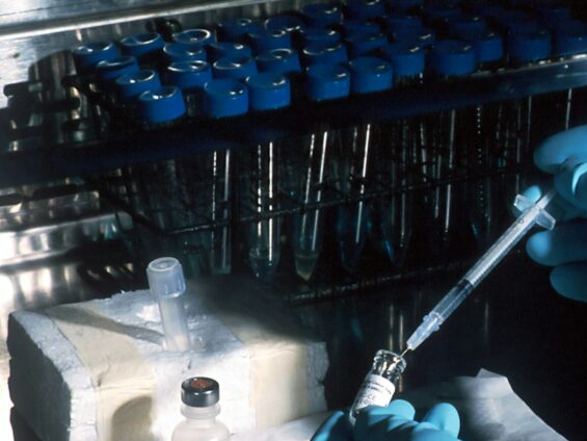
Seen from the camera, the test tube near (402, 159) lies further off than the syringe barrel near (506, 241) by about 13.0 cm.
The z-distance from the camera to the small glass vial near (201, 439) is 81.4 cm.
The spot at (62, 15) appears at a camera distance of 91.2 cm.
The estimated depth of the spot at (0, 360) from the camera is 90.3 cm.
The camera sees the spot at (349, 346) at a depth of 91.8 cm.
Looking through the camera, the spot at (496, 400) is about 88.1 cm away.
